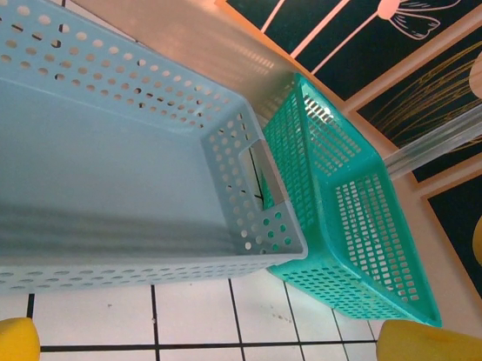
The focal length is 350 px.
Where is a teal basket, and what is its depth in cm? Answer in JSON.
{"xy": [322, 152], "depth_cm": 63.8}
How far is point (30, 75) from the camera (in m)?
0.298
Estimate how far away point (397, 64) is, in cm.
57.1
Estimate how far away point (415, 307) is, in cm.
46.0
